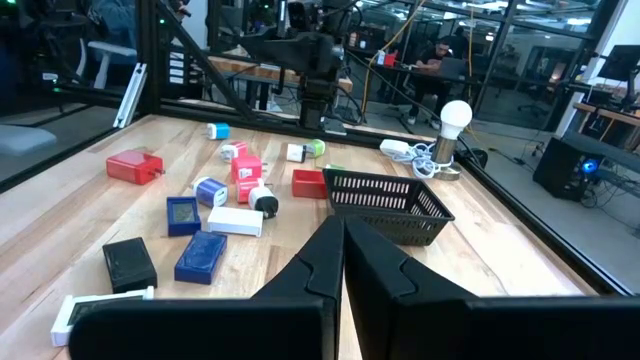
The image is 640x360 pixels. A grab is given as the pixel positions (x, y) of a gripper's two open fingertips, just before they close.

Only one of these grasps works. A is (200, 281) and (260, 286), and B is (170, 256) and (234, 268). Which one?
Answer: B

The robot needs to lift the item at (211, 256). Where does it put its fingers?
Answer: [[175, 255], [230, 264]]

